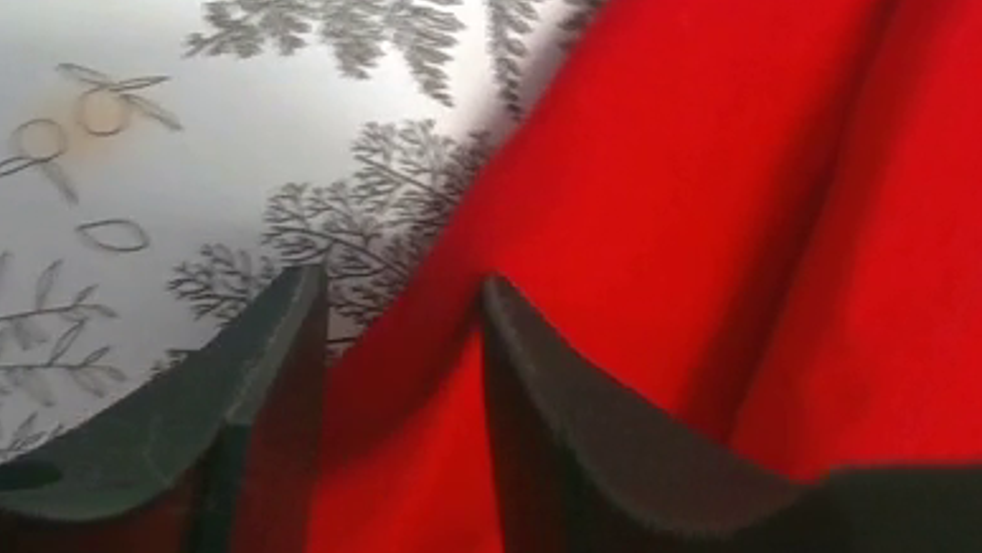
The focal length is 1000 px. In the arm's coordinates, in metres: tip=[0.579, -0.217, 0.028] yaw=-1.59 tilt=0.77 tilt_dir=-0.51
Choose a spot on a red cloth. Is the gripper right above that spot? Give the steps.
Red cloth: at (871, 183)
Spot straight below the gripper: (385, 287)
Error right in the image ≈ 0.079 m
Error up in the image ≈ 0.013 m
Image right, in the arm's axes = (cos(yaw), sin(yaw)) = (cos(-1.59), sin(-1.59)) = (-0.019, -1.000)
Image up, in the arm's axes = (-sin(yaw), cos(yaw)) = (1.000, -0.019)
Move = error right × image right + error up × image up = 0.079 × (-0.019, -1.000) + 0.013 × (1.000, -0.019) = (0.011, -0.079) m
Target = tip + move = (0.579, -0.217) + (0.011, -0.079) = (0.590, -0.296) m
Distance to move = √(0.011² + (-0.079)²) = 0.080 m
Lined up (within 0.02 m)? 0.080 ≥ 0.02, so no
